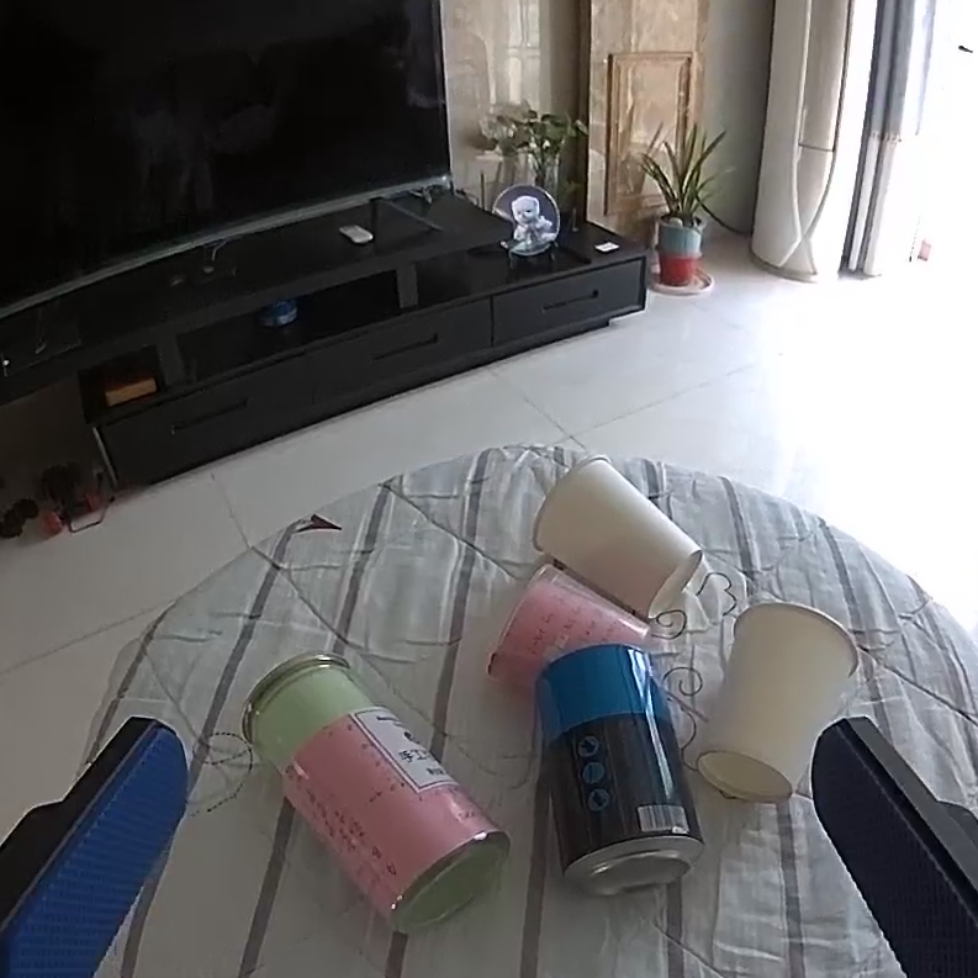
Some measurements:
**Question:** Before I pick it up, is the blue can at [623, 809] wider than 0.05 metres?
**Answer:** Yes

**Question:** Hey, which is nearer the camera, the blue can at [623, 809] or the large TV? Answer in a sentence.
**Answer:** In the depth comparison of the blue can at [623, 809] and the large TV, the closer one is the blue can.

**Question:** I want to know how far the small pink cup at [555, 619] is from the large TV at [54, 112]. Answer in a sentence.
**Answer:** A string stretched from the small pink cup at [555, 619] to the large TV at [54, 112] would measure 1.591 metres.

